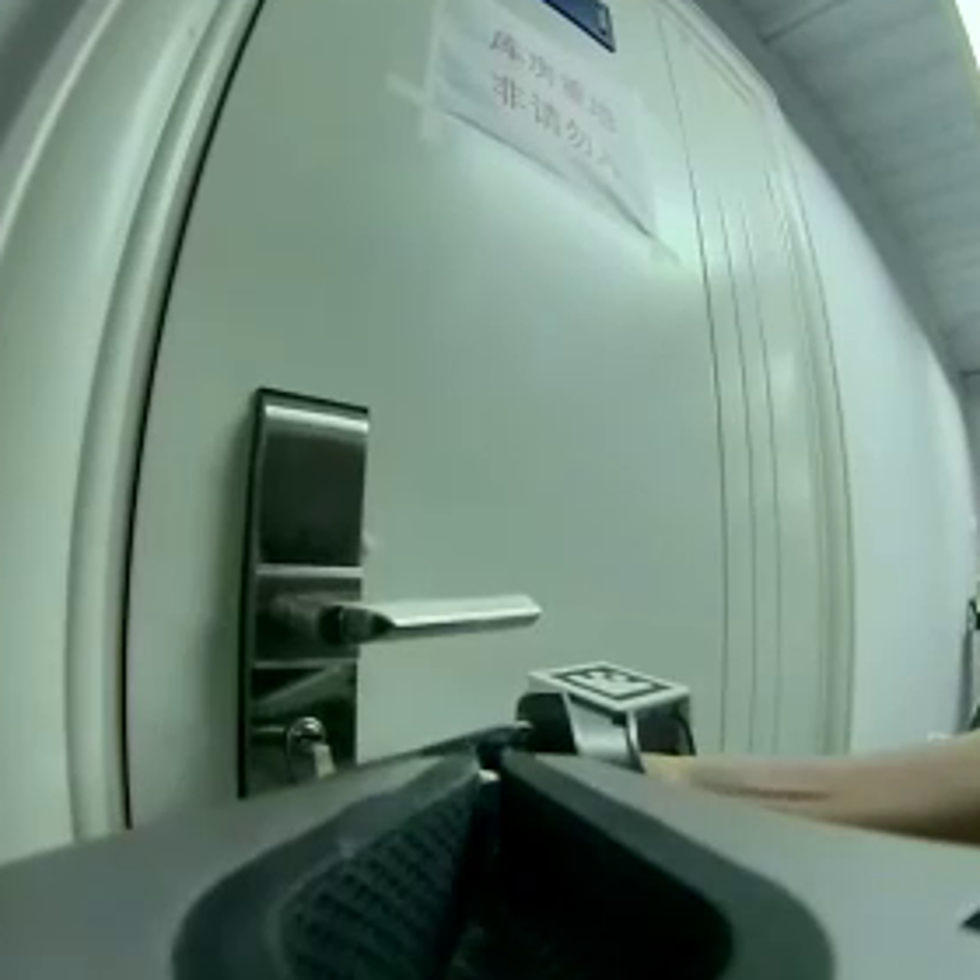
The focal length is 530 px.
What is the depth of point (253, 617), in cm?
25.9
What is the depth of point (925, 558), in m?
1.15
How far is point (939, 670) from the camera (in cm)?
125.3
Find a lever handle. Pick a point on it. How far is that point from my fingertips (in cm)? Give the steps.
Where the fingertips would meet: pixel (521, 751), depth: about 11.0 cm
Lever handle: pixel (435, 621), depth: about 25.9 cm
Forward = object depth - fingertip depth = 25.9 - 11.0 = 14.9 cm
Right of the fingertips: about -3.2 cm
Down from the fingertips: about 0.3 cm
Straight-line distance = sqrt(forward^2 + right^2 + down^2) = sqrt(14.9^2 + (-3.2)^2 + 0.3^2) = 15.2 cm
